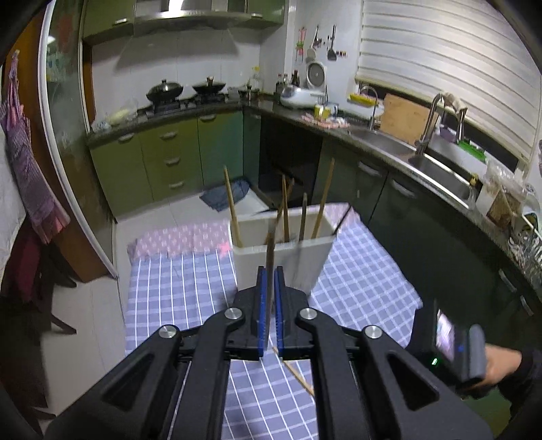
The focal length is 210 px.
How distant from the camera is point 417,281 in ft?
2.488

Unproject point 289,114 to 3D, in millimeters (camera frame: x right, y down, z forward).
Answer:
(132, -700, 1225)

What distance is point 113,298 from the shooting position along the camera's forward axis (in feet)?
3.261

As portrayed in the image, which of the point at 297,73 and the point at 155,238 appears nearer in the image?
the point at 155,238

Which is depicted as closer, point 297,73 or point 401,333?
point 401,333

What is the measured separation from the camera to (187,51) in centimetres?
135.4

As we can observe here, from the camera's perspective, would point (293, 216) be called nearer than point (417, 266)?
Yes

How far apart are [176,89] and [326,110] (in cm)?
116.6

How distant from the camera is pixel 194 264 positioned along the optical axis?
416 mm

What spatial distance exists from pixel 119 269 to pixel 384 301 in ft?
5.032

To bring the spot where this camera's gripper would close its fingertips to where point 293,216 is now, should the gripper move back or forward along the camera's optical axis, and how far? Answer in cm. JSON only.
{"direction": "forward", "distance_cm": 17.8}

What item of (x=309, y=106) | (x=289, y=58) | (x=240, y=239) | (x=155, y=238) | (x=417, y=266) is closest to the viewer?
(x=240, y=239)

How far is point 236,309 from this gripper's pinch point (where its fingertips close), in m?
0.053

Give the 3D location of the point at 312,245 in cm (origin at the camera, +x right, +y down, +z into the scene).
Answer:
(5.7, 3.0, 26.5)

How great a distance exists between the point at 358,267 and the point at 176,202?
1.724m

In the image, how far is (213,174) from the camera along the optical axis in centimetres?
181.3

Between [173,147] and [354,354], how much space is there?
169.5cm

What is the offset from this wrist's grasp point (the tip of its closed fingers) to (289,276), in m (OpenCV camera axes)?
(0.032, 0.048, 0.177)

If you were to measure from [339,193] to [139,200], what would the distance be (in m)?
1.547

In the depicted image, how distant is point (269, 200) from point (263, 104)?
821mm

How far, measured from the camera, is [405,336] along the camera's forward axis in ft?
0.971

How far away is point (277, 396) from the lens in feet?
0.761

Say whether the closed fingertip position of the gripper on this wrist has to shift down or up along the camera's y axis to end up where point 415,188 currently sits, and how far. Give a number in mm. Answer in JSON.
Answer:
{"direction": "up", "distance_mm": 170}

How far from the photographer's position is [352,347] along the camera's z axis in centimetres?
6.1

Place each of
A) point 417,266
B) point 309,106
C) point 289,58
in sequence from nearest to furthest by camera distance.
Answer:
1. point 417,266
2. point 309,106
3. point 289,58

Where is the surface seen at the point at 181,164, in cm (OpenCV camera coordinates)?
(-71.5, -47.4, 156.6)

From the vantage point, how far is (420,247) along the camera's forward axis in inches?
28.09
